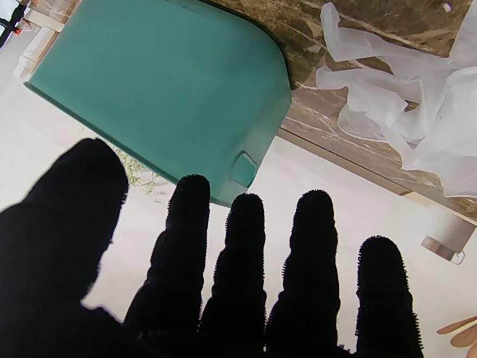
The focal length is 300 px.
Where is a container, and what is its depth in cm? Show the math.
Pixel: (164, 86)
Edge pixels: (125, 152), (220, 8)
Size in pixels = sqrt((220 - 125)^2 + (152 - 8)^2) = 173 px
True size ≈ 14.4 cm
Distance from the camera = focal length * true size / size in pixels = 300 * 14.4 / 173 = 25.0 cm
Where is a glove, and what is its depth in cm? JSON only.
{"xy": [460, 107], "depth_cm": 17.2}
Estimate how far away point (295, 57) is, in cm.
26.5
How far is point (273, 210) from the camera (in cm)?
57.9
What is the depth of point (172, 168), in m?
0.23
